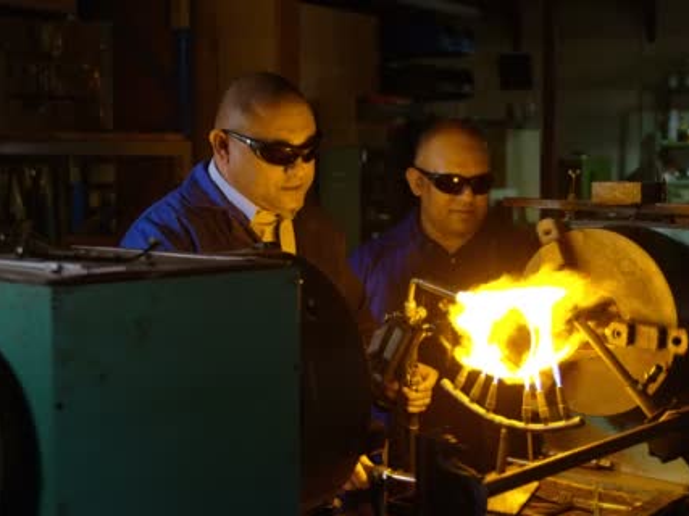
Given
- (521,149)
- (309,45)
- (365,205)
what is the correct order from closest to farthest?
(309,45)
(365,205)
(521,149)

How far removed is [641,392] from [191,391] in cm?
89

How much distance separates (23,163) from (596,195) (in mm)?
2075

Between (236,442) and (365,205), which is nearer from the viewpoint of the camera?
(236,442)

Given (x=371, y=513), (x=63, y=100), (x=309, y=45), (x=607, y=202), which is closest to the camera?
(x=371, y=513)

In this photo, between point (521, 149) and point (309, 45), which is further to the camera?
point (521, 149)

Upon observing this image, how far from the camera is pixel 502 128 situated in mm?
7753

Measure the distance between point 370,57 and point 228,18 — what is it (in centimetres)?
181

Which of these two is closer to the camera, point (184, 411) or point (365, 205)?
point (184, 411)

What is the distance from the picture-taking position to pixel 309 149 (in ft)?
6.95

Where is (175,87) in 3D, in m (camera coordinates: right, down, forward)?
(-0.60, -0.60, 3.56)

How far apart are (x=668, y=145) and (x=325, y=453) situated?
8.50 metres

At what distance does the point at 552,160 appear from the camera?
6474 millimetres

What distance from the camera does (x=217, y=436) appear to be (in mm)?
1088

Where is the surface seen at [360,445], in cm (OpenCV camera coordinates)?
(2, 24, 128)

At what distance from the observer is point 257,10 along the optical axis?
3.62 m

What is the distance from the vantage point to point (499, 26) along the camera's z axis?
1034cm

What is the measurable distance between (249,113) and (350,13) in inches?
123

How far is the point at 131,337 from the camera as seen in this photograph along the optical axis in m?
1.00

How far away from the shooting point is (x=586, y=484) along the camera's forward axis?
1.81 meters

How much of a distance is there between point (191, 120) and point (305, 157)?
1.58 metres

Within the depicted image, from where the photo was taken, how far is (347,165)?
5.31m

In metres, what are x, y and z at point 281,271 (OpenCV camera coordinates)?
(-0.07, 0.02, 1.13)
